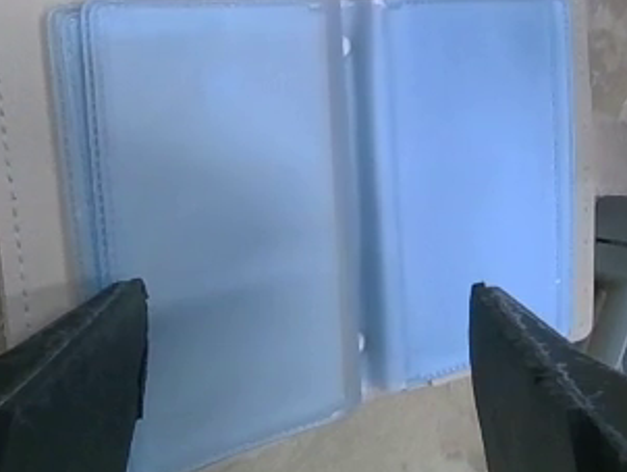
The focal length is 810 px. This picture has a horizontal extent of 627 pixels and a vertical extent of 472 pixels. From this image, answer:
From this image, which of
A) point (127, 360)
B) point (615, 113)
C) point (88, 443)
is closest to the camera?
point (88, 443)

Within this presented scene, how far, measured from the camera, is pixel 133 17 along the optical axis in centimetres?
15.4

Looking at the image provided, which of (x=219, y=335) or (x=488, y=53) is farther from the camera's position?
(x=488, y=53)

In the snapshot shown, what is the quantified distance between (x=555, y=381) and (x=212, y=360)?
0.089 metres

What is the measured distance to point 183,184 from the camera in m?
0.163

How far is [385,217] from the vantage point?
0.192m

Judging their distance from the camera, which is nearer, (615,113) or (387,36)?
(387,36)

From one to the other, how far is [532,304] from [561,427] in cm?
14.1

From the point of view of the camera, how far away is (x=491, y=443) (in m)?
0.131

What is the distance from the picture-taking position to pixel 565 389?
95mm

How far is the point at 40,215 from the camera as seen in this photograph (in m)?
0.152

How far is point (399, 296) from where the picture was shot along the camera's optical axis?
198 millimetres

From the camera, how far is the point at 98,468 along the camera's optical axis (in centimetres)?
12.2

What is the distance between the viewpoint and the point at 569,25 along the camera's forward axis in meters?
0.228

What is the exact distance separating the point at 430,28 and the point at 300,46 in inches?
1.55

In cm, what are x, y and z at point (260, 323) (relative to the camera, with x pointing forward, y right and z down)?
(17.6, -1.1, 1.8)

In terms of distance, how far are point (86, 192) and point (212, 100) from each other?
3.1 cm

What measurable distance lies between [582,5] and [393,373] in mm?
129

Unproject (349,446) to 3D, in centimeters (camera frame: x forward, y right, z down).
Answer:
(20.9, 0.9, 5.2)

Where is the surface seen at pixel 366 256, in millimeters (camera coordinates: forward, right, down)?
(192, 13, 5)

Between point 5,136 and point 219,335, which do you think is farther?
point 219,335

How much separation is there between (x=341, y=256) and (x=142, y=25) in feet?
0.223

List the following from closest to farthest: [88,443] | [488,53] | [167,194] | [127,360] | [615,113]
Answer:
1. [88,443]
2. [127,360]
3. [167,194]
4. [488,53]
5. [615,113]
